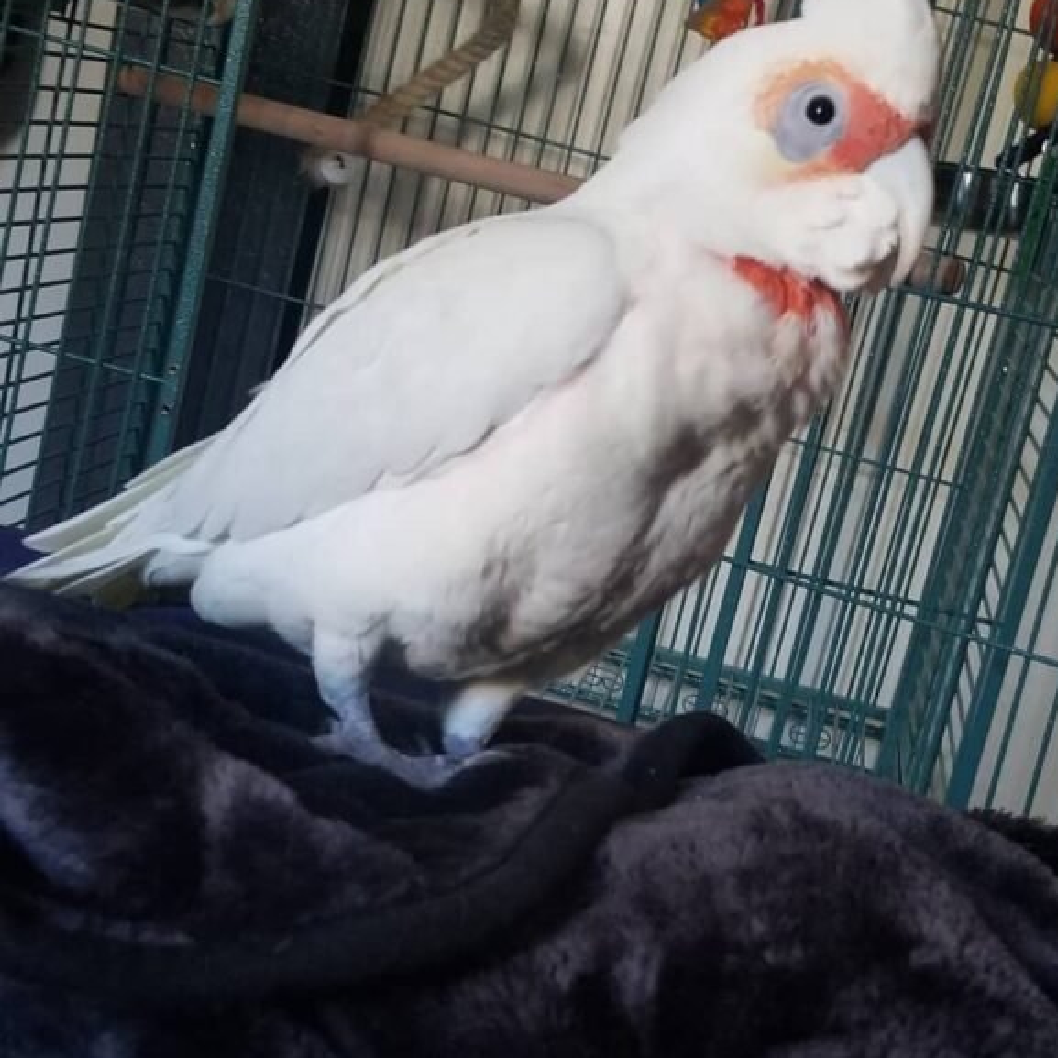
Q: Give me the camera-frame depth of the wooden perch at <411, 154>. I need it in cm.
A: Looking through the camera, the wooden perch at <411, 154> is about 101.5 cm away.
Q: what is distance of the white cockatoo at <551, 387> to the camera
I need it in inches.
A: From the lens, the white cockatoo at <551, 387> is about 23.2 in away.
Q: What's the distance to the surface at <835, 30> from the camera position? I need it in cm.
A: From the viewpoint of this photo, the surface at <835, 30> is 57.3 cm away.
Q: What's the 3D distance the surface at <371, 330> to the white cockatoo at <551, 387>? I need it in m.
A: The Euclidean distance from the surface at <371, 330> to the white cockatoo at <551, 387> measures 0.082 m.
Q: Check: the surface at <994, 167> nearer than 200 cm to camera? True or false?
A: true
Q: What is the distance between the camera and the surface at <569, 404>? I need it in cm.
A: The surface at <569, 404> appears at a camera distance of 58.5 cm.
